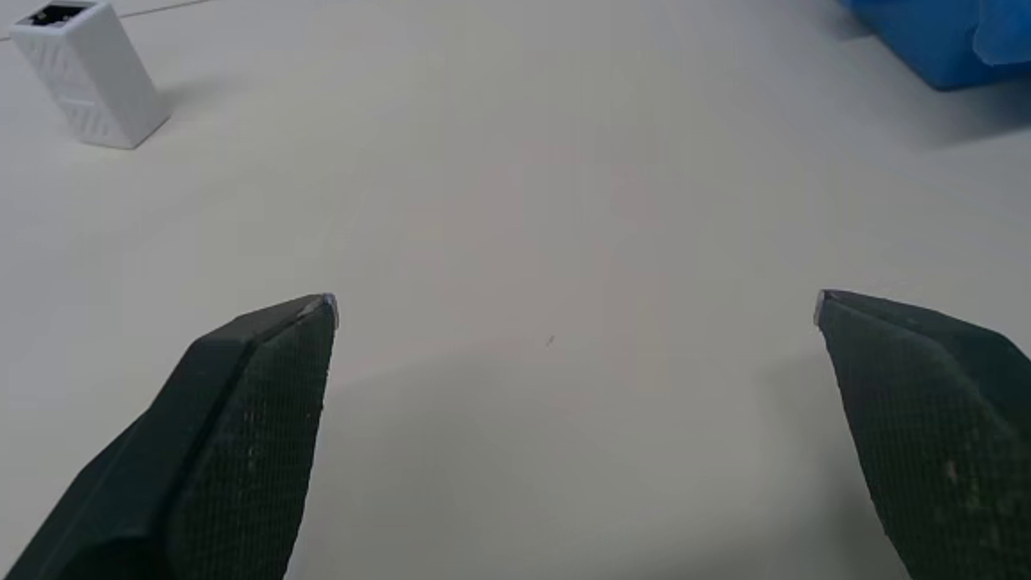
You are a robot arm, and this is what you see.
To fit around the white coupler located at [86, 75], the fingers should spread 2.5 cm.
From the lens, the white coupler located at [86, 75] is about 18.0 cm away.
